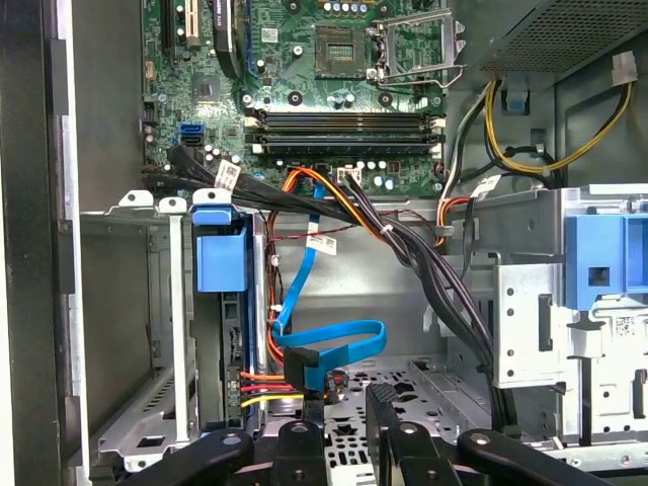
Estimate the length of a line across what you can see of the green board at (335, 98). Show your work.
Actual size ~ 24.4 cm
Edges: (145, 98), (442, 98)
Apparent size = 442 - 145 = 297 px
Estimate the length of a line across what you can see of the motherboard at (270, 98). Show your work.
Actual size ~ 24.4 cm
Edges: (145, 98), (442, 98)
Apparent size = 442 - 145 = 297 px
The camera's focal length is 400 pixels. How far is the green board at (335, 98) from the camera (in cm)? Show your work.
Depth = focal length * actual size / apparent size = 400 * 24.4 / 297 = 32.9 cm
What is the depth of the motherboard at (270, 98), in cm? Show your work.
Depth = focal length * actual size / apparent size = 400 * 24.4 / 297 = 32.9 cm
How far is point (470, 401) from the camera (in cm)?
28.0
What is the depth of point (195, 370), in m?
0.193
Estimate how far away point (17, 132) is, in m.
0.163
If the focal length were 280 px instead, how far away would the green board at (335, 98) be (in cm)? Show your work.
Depth = focal length * actual size / apparent size = 280 * 24.4 / 297 = 23.0 cm
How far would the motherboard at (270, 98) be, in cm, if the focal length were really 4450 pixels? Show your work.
Depth = focal length * actual size / apparent size = 4450 * 24.4 / 297 = 365.6 cm
